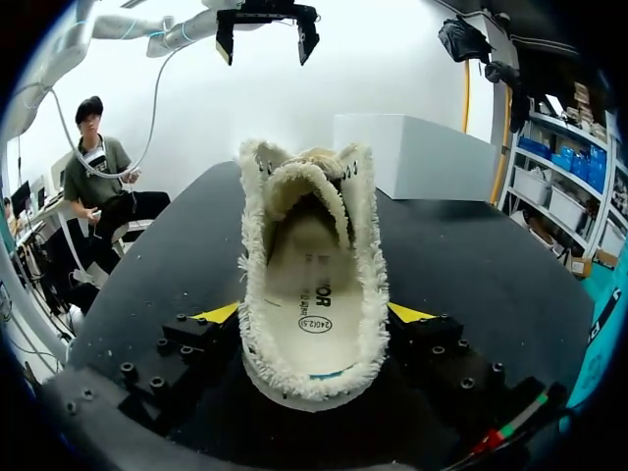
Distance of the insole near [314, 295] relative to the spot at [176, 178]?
around 70.1 inches
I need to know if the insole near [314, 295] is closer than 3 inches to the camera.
no
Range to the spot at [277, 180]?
around 4.6 inches
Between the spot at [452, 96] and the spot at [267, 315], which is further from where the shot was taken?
the spot at [452, 96]
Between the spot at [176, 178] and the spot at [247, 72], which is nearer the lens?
the spot at [247, 72]
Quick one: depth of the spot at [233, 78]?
around 42.1 inches
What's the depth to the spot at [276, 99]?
around 47.8 inches
